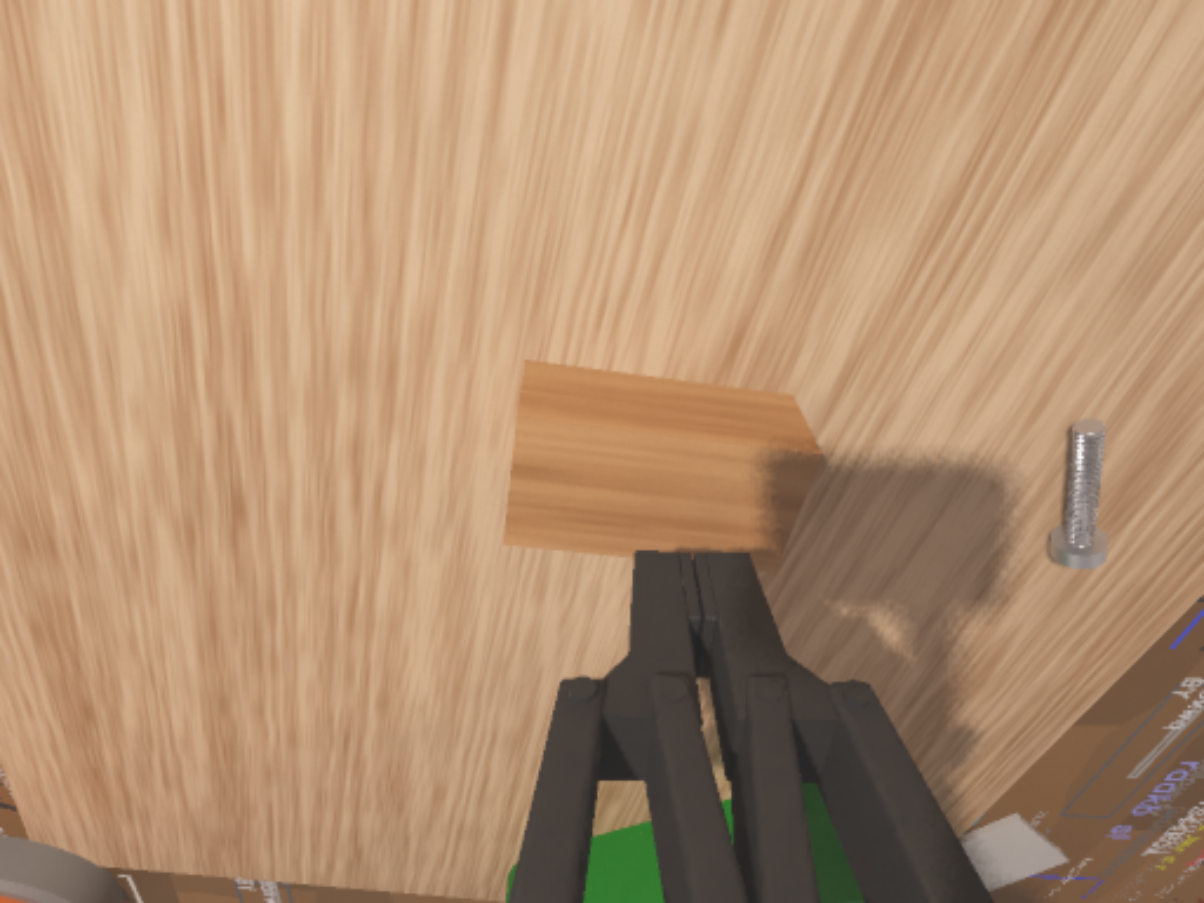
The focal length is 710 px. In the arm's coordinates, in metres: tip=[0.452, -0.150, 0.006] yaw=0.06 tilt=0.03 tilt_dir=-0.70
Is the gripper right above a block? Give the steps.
Block: at (654, 466)
Going straight down, the gripper lands at: (673, 497)
Gap right in the image ~ -0.005 m
Gap up in the image ~ 0.009 m
Image right, in the arm's axes = (cos(yaw), sin(yaw)) = (cos(0.06), sin(0.06)) = (0.998, 0.060)
Image up, in the arm's axes = (-sin(yaw), cos(yaw)) = (-0.060, 0.998)
Move = gap right * image right + gap up * image up = -0.005 * (0.998, 0.060) + 0.009 * (-0.060, 0.998) = (-0.006, 0.009) m
New position = tip + move = (0.452, -0.150) + (-0.006, 0.009) = (0.446, -0.141) m
Distance to move = sqrt((-0.006)**2 + 0.009**2) = 0.011 m
Lined up (within 0.02 m)? 0.011 < 0.02, so yes
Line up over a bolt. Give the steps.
Bolt: at (1082, 487)
Going straight down, the gripper lands at: (673, 497)
Gap right in the image ~ 0.125 m
Gap up in the image ~ -0.010 m
Image right, in the arm's axes = (cos(yaw), sin(yaw)) = (cos(0.06), sin(0.06)) = (0.998, 0.060)
Image up, in the arm's axes = (-sin(yaw), cos(yaw)) = (-0.060, 0.998)
Move = gap right * image right + gap up * image up = 0.125 * (0.998, 0.060) + (-0.010) * (-0.060, 0.998) = (0.125, -0.002) m
New position = tip + move = (0.452, -0.150) + (0.125, -0.002) = (0.577, -0.152) m
Distance to move = sqrt(0.125**2 + (-0.002)**2) = 0.125 m
Lined up already (within 0.02 m)? 0.125 >= 0.02, so no
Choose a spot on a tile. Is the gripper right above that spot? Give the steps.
Tile: at (1009, 852)
Going straight down, the gripper lands at: (673, 497)
Gap right in the image ~ 0.187 m
Gap up in the image ~ -0.236 m
Image right, in the arm's axes = (cos(yaw), sin(yaw)) = (cos(0.06), sin(0.06)) = (0.998, 0.060)
Image up, in the arm's axes = (-sin(yaw), cos(yaw)) = (-0.060, 0.998)
Move = gap right * image right + gap up * image up = 0.187 * (0.998, 0.060) + (-0.236) * (-0.060, 0.998) = (0.201, -0.224) m
New position = tip + move = (0.452, -0.150) + (0.201, -0.224) = (0.653, -0.374) m
Distance to move = sqrt(0.201**2 + (-0.224)**2) = 0.301 m
Lined up (within 0.02 m)? 0.301 >= 0.02, so no
